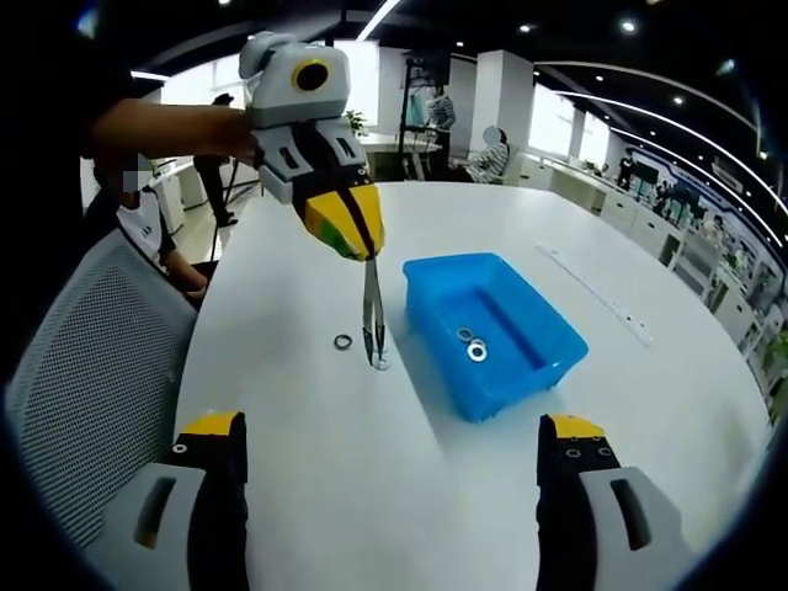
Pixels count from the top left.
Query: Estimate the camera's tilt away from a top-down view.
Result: 52°
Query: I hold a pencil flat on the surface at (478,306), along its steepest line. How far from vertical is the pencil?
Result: 87°
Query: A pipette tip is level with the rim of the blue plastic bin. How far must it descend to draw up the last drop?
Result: 2 inches
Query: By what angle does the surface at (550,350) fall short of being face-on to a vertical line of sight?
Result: 81°
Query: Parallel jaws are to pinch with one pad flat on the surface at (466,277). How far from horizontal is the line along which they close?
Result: 6°
